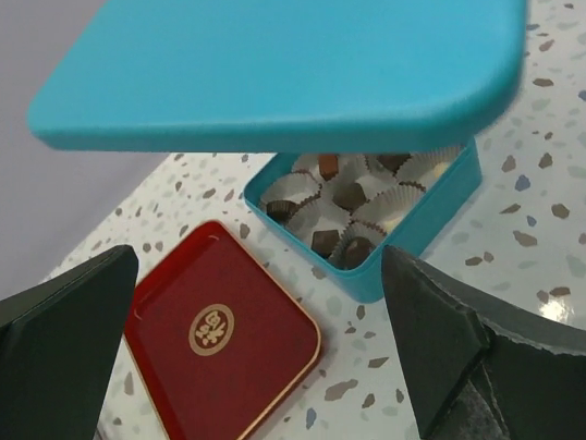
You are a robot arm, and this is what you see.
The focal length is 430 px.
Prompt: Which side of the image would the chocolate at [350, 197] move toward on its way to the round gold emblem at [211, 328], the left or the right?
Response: left

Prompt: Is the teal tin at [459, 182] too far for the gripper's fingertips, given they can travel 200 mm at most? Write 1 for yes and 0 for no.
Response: 1

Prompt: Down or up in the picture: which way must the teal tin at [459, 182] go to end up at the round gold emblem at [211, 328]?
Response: down

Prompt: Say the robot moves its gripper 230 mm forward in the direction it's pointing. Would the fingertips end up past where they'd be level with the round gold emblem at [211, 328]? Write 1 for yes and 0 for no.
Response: 1

